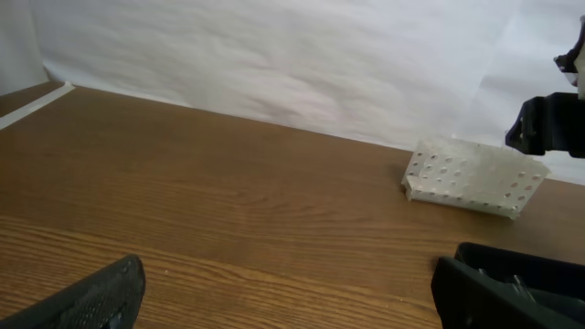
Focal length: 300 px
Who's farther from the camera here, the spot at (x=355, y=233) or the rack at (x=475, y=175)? the rack at (x=475, y=175)
